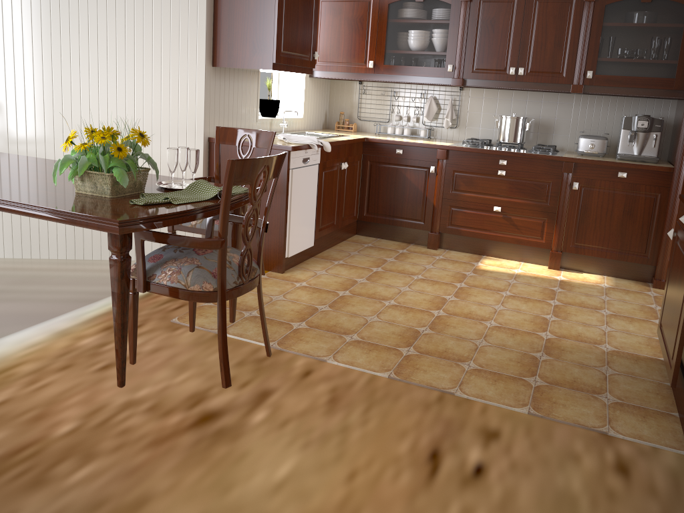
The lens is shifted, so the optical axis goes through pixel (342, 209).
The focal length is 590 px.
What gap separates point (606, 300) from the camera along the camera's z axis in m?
3.65

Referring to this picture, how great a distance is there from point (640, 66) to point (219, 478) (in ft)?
12.1

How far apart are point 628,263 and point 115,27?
12.1ft

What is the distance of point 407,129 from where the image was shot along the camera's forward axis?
198 inches

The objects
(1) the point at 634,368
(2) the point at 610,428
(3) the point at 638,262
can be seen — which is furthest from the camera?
(3) the point at 638,262

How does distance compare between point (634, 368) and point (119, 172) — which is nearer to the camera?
point (119, 172)

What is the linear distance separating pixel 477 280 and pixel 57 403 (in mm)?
2605

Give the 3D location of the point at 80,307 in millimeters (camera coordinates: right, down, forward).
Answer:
(-1331, 501, 3006)

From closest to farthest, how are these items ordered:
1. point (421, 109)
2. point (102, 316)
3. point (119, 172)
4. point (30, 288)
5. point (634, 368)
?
1. point (119, 172)
2. point (634, 368)
3. point (102, 316)
4. point (30, 288)
5. point (421, 109)

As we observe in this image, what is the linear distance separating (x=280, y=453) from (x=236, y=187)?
978 millimetres

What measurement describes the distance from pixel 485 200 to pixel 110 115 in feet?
8.74

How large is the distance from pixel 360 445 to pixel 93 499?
0.83 m

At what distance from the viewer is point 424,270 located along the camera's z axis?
4022 mm

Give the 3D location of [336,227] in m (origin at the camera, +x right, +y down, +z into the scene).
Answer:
(-0.04, 0.14, 4.45)

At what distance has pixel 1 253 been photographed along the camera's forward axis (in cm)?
370

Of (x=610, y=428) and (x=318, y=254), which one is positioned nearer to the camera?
(x=610, y=428)

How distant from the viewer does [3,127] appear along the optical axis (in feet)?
11.7

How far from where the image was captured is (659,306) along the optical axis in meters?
3.60

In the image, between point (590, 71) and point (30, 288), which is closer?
point (30, 288)

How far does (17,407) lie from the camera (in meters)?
2.08

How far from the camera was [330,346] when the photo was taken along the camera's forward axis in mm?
2724

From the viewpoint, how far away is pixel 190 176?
12.4ft

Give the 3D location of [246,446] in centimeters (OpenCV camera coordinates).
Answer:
(-31, 78, 194)
